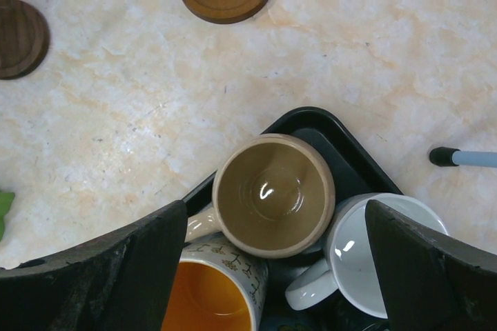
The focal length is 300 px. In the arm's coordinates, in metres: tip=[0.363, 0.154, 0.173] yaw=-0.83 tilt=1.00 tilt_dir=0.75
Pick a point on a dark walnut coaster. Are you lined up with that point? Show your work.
Dark walnut coaster: at (20, 34)
Where the gripper would land if it went straight down: (279, 207)
Error right in the image ≈ -0.281 m
Error up in the image ≈ 0.184 m
Image right, in the arm's axes = (cos(yaw), sin(yaw)) = (cos(-0.83), sin(-0.83)) = (0.675, -0.738)
Image up, in the arm's axes = (-sin(yaw), cos(yaw)) = (0.738, 0.675)
Move = error right × image right + error up × image up = -0.281 × (0.675, -0.738) + 0.184 × (0.738, 0.675) = (-0.054, 0.332) m
New position = tip + move = (0.363, 0.154) + (-0.054, 0.332) = (0.309, 0.486) m
Length of the move = √((-0.054)² + 0.332²) = 0.336 m
Lined up (within 0.02 m)? 0.336 ≥ 0.02, so no
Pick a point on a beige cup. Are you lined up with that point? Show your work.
Beige cup: at (270, 212)
Where the gripper would land if it went straight down: (279, 207)
Error right in the image ≈ -0.010 m
Error up in the image ≈ -0.005 m
Image right, in the arm's axes = (cos(yaw), sin(yaw)) = (cos(-0.83), sin(-0.83)) = (0.675, -0.738)
Image up, in the arm's axes = (-sin(yaw), cos(yaw)) = (0.738, 0.675)
Move = error right × image right + error up × image up = -0.010 × (0.675, -0.738) + (-0.005) × (0.738, 0.675) = (-0.010, 0.004) m
New position = tip + move = (0.363, 0.154) + (-0.010, 0.004) = (0.353, 0.158) m
Length of the move = √((-0.010)² + 0.004²) = 0.011 m
Lined up (within 0.02 m)? 0.011 < 0.02, so yes
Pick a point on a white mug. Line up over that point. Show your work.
White mug: at (343, 272)
Where the gripper would land if it went straight down: (279, 207)
Error right in the image ≈ 0.047 m
Error up in the image ≈ -0.047 m
Image right, in the arm's axes = (cos(yaw), sin(yaw)) = (cos(-0.83), sin(-0.83)) = (0.675, -0.738)
Image up, in the arm's axes = (-sin(yaw), cos(yaw)) = (0.738, 0.675)
Move = error right × image right + error up × image up = 0.047 × (0.675, -0.738) + (-0.047) × (0.738, 0.675) = (-0.003, -0.066) m
New position = tip + move = (0.363, 0.154) + (-0.003, -0.066) = (0.360, 0.088) m
Length of the move = √((-0.003)² + (-0.066)²) = 0.066 m
Lined up before the move (within 0.02 m)? 0.066 ≥ 0.02, so no
